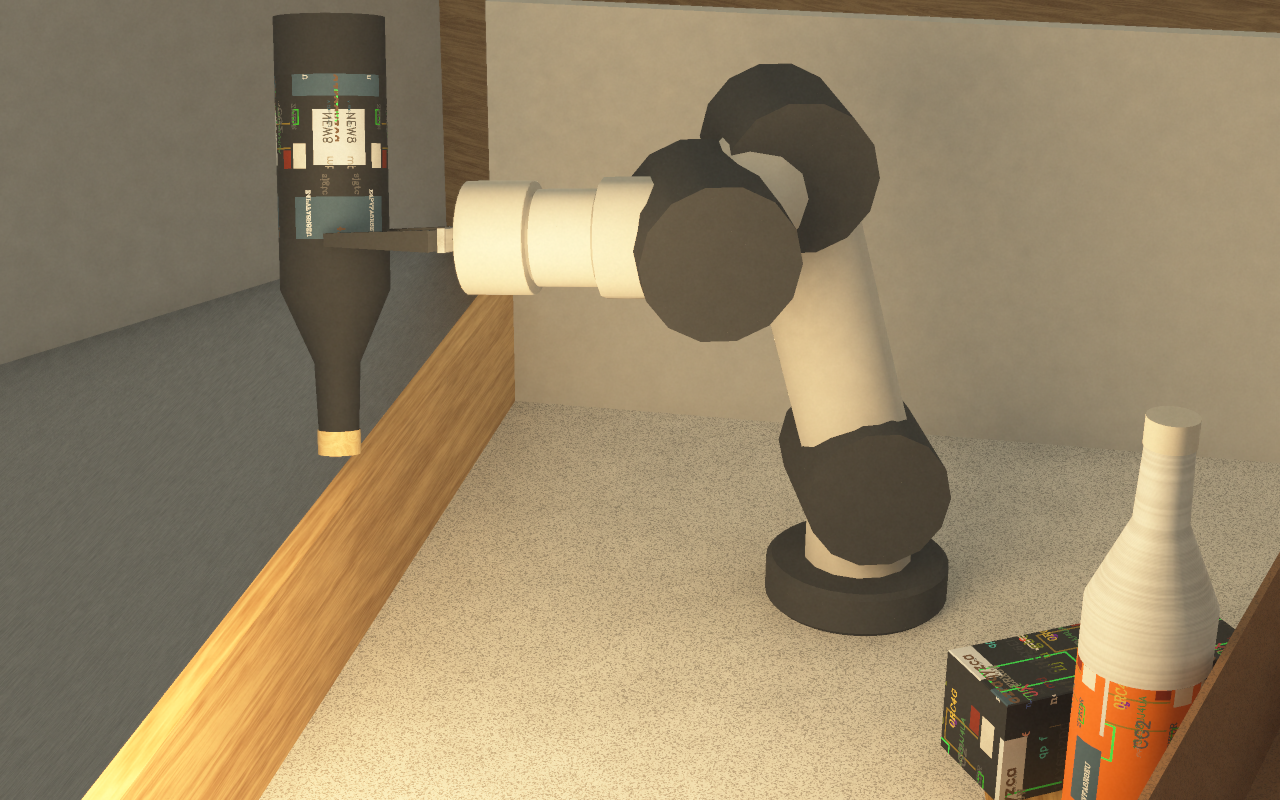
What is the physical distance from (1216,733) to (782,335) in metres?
0.439

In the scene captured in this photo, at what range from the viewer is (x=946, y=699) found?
1.317 m

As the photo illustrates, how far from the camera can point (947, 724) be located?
132.1cm

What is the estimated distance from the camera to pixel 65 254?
4.429 m

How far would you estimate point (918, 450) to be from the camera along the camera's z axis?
1427 millimetres

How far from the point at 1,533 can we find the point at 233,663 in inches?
101.64

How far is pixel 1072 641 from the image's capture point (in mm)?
1317

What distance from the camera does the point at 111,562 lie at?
3.521m

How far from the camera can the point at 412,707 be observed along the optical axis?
4.519ft

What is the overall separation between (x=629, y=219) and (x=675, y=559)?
1.246ft

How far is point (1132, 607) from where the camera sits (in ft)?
3.629

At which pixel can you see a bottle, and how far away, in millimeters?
(1143, 626), 1103 millimeters

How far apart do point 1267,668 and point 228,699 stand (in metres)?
0.646

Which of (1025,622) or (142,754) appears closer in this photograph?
(142,754)

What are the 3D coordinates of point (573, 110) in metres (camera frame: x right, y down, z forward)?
(-0.059, -0.256, 1.760)

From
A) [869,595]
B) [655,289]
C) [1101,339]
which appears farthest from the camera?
[1101,339]

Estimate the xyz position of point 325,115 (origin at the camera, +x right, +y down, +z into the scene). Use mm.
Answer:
(-210, -190, 1330)
